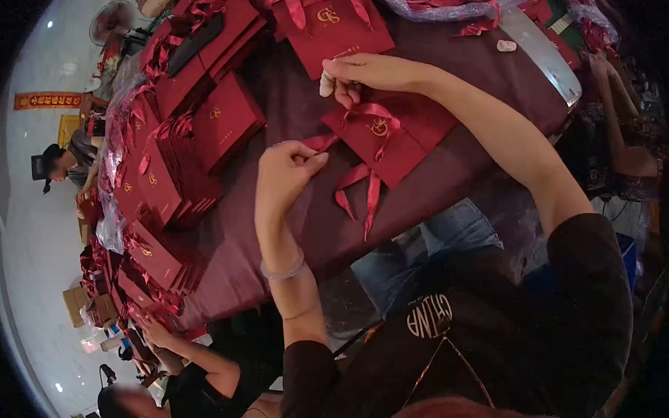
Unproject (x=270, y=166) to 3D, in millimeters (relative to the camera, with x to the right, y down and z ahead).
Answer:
(-77, -51, 262)

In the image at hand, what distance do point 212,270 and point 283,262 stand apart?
0.250 meters

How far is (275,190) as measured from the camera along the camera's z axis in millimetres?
262

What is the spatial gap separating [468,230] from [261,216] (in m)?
0.446

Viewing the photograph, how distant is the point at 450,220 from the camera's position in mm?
488

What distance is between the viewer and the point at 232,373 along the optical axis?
0.516 m

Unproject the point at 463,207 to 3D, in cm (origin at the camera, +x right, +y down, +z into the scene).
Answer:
(31.3, -0.3, 48.7)

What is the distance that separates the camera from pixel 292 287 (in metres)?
0.306

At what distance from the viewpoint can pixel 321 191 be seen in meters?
0.328

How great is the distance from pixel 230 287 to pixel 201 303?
156 millimetres

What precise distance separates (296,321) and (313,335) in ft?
0.119

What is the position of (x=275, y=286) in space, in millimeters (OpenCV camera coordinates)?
(-84, 110, 302)

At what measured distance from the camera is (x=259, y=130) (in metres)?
0.345

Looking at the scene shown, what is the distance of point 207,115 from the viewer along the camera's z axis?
35.2 cm

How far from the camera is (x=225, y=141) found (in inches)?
13.18

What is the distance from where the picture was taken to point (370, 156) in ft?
0.942

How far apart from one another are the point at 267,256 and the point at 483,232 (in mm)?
466
